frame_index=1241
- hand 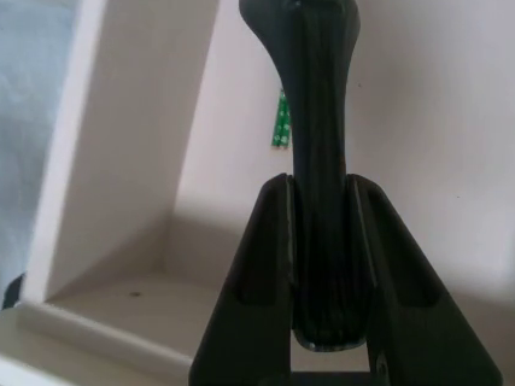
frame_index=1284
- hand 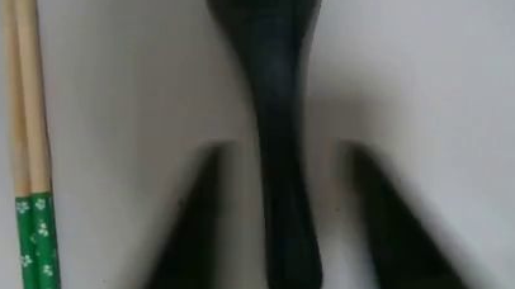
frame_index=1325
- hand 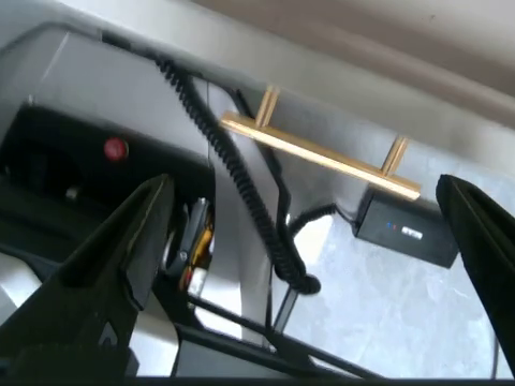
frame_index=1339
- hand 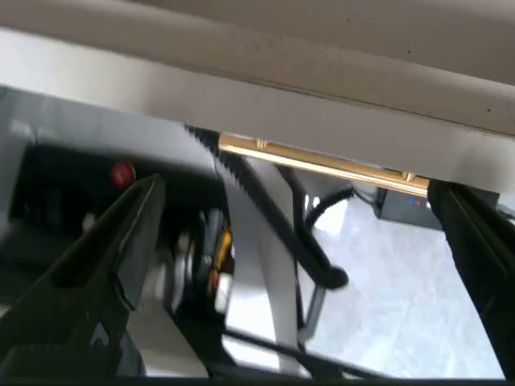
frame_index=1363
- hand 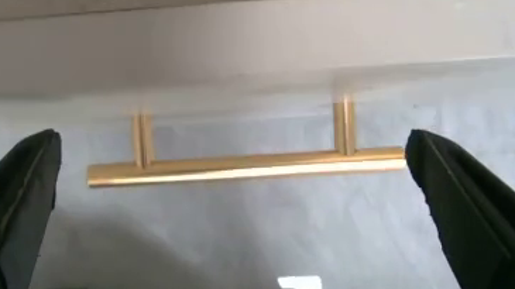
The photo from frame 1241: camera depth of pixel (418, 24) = 32.3 cm
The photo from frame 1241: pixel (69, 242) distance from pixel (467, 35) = 34.5 cm
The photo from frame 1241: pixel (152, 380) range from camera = 23.3 cm
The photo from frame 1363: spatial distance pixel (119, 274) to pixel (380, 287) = 42.6 cm
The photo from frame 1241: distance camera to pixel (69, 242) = 27.8 cm
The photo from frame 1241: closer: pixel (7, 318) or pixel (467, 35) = pixel (7, 318)
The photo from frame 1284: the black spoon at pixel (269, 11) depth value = 14.4 cm
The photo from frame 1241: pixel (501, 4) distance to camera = 30.2 cm
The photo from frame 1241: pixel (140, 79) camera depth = 30.6 cm
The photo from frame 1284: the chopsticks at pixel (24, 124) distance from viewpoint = 18.1 cm
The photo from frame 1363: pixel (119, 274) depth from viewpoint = 74.0 cm
